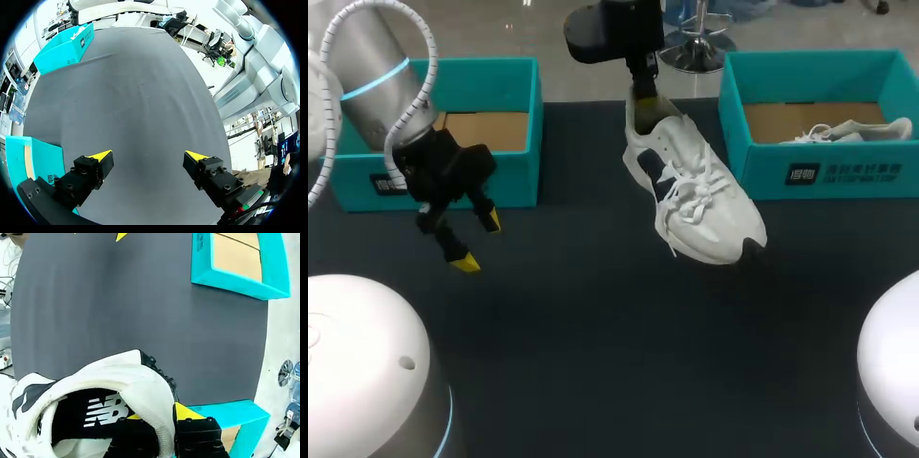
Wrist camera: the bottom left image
I'm trying to figure out if point 194,356 or point 255,400 is closer to the camera. Which?
point 194,356
Which of these two is further from the camera: point 88,346, point 293,387?
point 293,387
What's the depth of point 171,359 in this frame? Don't use digits.
seventeen inches
Give the depth of point 211,324 relative to the camera. Don't use digits.
seventeen inches
